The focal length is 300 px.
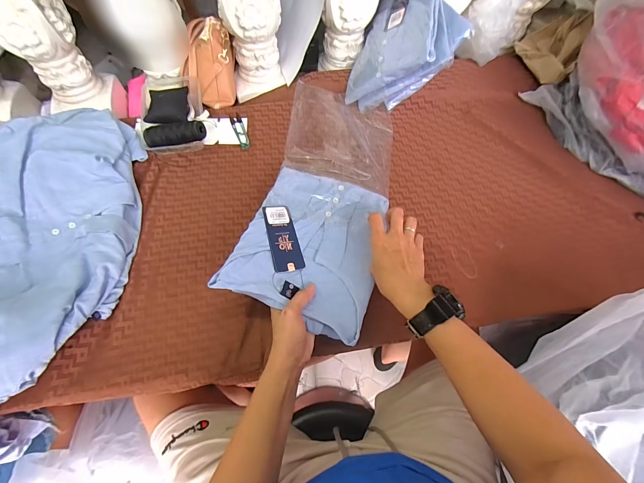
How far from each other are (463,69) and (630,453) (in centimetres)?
74.1

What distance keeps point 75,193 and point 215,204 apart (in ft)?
0.761

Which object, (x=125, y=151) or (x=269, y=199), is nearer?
(x=269, y=199)

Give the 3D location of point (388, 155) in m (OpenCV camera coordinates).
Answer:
(0.138, -0.179, 0.630)

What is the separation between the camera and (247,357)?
453 millimetres

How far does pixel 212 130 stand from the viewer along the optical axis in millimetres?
639

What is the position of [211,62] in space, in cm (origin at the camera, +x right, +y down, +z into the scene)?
(-23.2, -37.5, 63.7)

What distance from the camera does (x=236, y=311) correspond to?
484 mm

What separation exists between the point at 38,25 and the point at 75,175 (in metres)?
0.282

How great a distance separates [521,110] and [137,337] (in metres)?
0.854

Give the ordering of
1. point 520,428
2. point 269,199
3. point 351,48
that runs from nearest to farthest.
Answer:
point 520,428 < point 269,199 < point 351,48

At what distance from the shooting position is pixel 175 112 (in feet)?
2.004

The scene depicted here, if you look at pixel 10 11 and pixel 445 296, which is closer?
pixel 445 296

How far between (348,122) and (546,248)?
45.4 centimetres

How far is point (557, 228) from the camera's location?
0.563 m

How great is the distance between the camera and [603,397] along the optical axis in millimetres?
385

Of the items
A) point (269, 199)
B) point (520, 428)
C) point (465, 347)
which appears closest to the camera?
point (520, 428)

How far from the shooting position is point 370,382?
1015mm

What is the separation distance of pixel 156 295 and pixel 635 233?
2.739 ft

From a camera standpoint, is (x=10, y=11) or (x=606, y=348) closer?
(x=606, y=348)

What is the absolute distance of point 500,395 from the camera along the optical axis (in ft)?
0.999

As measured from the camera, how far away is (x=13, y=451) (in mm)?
461

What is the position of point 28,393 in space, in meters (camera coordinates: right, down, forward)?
(-0.392, 0.203, 0.406)
